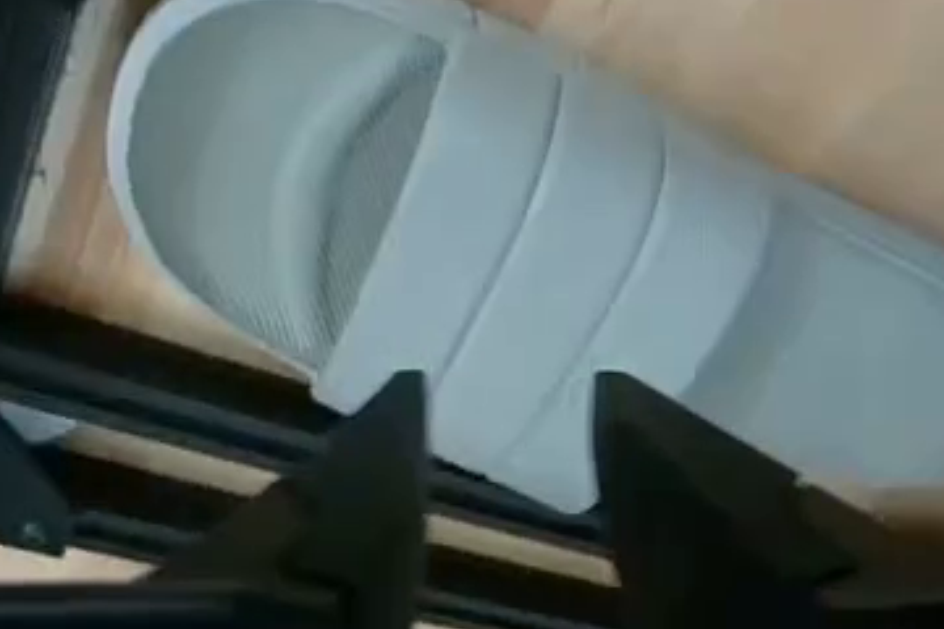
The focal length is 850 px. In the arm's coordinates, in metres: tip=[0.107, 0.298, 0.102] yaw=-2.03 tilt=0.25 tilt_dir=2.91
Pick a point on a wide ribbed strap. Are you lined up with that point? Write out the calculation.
Wide ribbed strap: pixel (562, 250)
Spot straight below the gripper: (483, 184)
Gap right in the picture ≈ 0.016 m
Gap up in the picture ≈ -0.012 m
Picture right, in the arm's axes = (cos(yaw), sin(yaw)) = (cos(-2.03), sin(-2.03)) = (-0.443, -0.896)
Picture up, in the arm's axes = (-sin(yaw), cos(yaw)) = (0.896, -0.443)
Move = gap right × picture right + gap up × picture up = 0.016 × (-0.443, -0.896) + (-0.012) × (0.896, -0.443) = (-0.018, -0.009) m
New position = tip + move = (0.107, 0.298) + (-0.018, -0.009) = (0.089, 0.289) m
Distance to move = √((-0.018)² + (-0.009)²) = 0.02012 m
Lined up (within 0.02 m)? 0.02012 ≥ 0.02, so no
